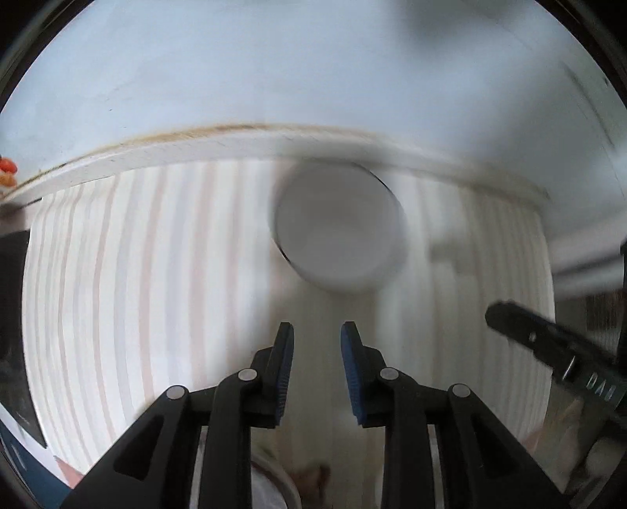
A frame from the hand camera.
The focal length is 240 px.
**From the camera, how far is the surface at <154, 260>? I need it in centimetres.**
23.0

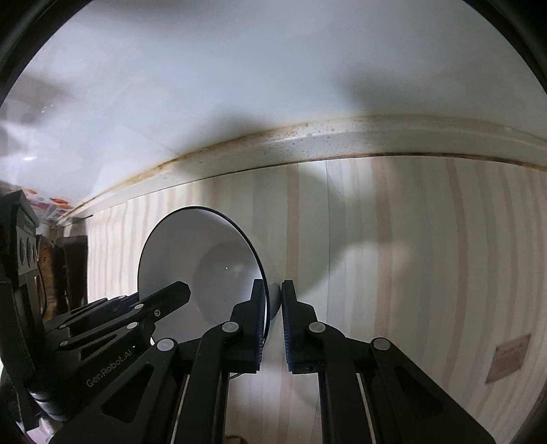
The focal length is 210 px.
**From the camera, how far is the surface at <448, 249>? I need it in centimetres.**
14.3

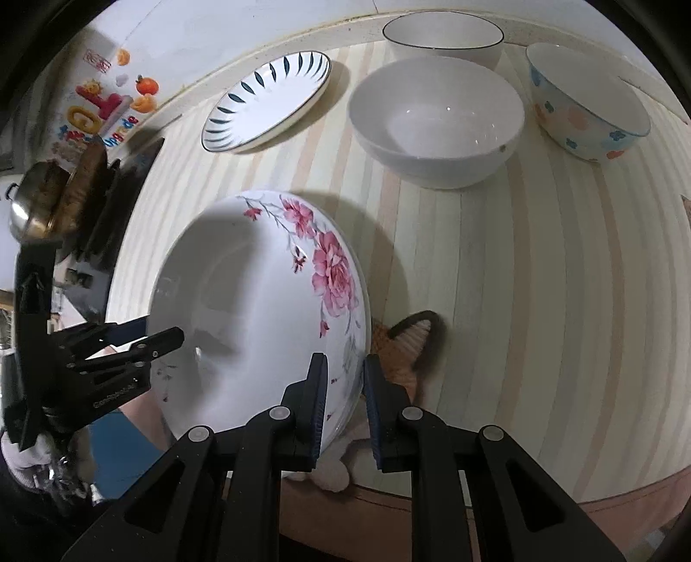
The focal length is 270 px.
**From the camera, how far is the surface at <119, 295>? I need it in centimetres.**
33.5

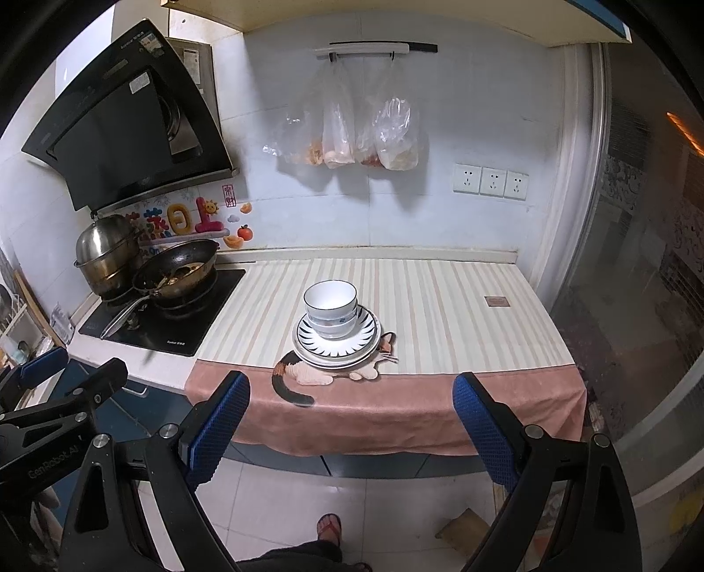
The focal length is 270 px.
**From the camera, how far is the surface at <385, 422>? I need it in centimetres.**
51.9

